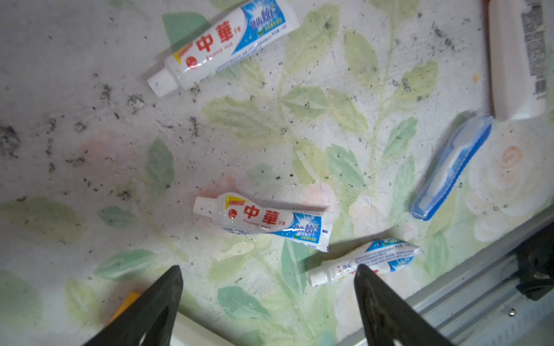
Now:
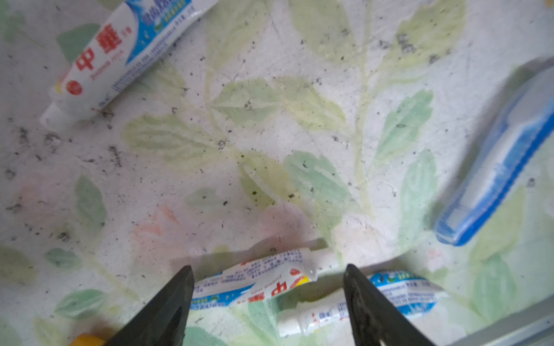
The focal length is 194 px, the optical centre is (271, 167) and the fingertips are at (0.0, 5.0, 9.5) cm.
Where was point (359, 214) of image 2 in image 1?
[368, 196]
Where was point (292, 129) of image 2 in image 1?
[334, 128]
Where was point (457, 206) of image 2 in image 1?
[425, 194]
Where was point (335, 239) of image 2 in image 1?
[351, 214]
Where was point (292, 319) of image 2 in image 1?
[321, 272]
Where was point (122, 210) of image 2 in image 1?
[190, 175]
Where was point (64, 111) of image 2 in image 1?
[174, 79]
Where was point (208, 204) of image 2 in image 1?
[265, 177]
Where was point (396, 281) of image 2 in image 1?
[388, 244]
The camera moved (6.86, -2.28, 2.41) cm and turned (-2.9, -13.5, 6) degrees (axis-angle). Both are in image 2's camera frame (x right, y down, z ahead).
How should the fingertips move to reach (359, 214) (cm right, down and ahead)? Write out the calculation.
Match in image 1: (368, 196)
Lens distortion: small
With the camera's turn undone = (368, 196) rotated by (2.9, 13.5, -6) degrees = (436, 175)
Parallax in x = 436 - 359 = 77 px
Pixels from centre = 436 - 271 = 165 px
Depth = (focal length * move right - pixels from centre * move ahead) / parallax = (194 * 6.86 - 165 * 2.41) / 77 = (1330.84 - 397.65) / 77 = 933.19 / 77 = 12.1 cm
Right of the camera ≈ 5.6 cm
Down from the camera ≈ 2.7 cm
From the fingertips = (right, down, depth) - fingertips = (5.6, 2.7, 12.1) - (0.0, 5.0, 9.5) = (5.6, -2.3, 2.6) cm
Between the fingers? no
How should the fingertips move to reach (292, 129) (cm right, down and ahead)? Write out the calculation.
Match in image 1: (334, 128)
Lens distortion: small
With the camera's turn undone = (334, 128) rotated by (2.9, 13.5, -6) degrees = (385, 103)
Parallax in x = 385 - 292 = 93 px
Pixels from centre = 385 - 271 = 114 px
Depth = (focal length * move right - pixels from centre * move ahead) / parallax = (194 * 6.86 - 114 * 2.41) / 93 = (1330.84 - 274.74) / 93 = 1056.1 / 93 = 11.4 cm
Right of the camera = (x - centre x) * depth / focal length = (292 - 271) * 11.4 / 194 = 1.2 cm
Down from the camera = (y - centre y) * depth / focal length = (129 - 167) * 11.4 / 194 = -2.2 cm
From the fingertips = (right, down, depth) - fingertips = (1.2, -2.2, 11.4) - (0.0, 5.0, 9.5) = (1.2, -7.2, 1.9) cm
Between the fingers? no
